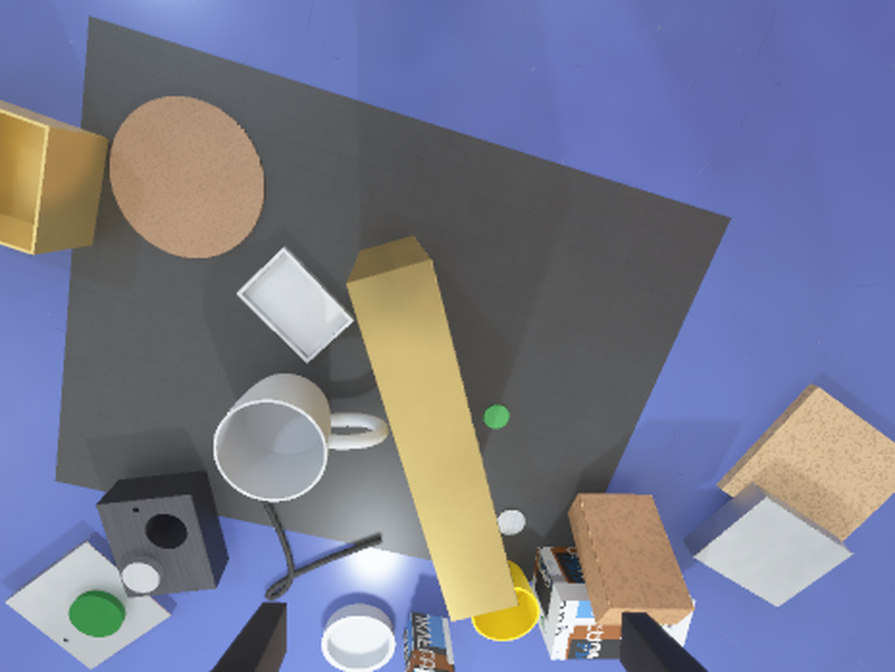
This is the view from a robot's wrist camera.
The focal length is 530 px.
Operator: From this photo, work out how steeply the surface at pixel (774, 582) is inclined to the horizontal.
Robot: 8 deg.
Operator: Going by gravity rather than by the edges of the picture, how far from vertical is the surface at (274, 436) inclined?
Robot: 90 deg.
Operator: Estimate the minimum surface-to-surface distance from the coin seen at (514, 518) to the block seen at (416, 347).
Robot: 44 mm.
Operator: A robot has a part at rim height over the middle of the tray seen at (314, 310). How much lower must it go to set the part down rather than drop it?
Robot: 8 mm.
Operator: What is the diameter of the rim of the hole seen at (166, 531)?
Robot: 32 mm.
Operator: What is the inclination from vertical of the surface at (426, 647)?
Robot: 0 deg.
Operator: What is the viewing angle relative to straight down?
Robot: 16 deg.
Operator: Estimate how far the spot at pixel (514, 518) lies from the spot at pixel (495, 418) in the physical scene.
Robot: 96 mm.
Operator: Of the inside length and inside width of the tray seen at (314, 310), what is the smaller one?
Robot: 43 mm.
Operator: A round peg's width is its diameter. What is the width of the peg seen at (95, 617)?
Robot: 44 mm.
